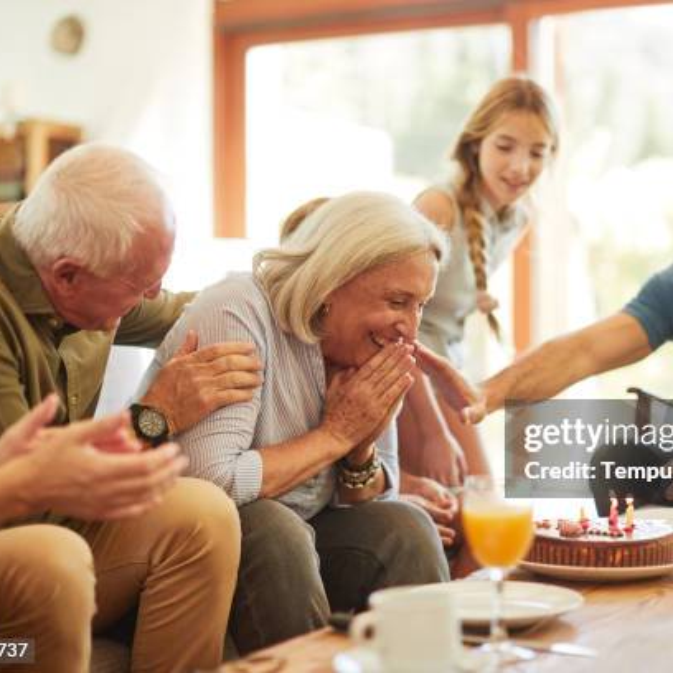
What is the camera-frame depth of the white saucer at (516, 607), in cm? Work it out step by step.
Edge pixels: (413, 589), (575, 590)
Actual size across the line of sight ≈ 20.6 cm
Size in the image = √((575 - 413)² + (590 - 589)²) = 162 px
Focal length ≈ 1260 px
Distance = focal length × actual size / size in the image = 1260 × 20.6 / 162 = 160.2 cm
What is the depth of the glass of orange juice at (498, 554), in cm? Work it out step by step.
Edge pixels: (489, 478), (509, 662)
Actual size across the line of sight ≈ 21.4 cm
Size in the image = √((509 - 489)² + (662 - 478)²) = 185 px
Distance = focal length × actual size / size in the image = 1260 × 21.4 / 185 = 145.8 cm
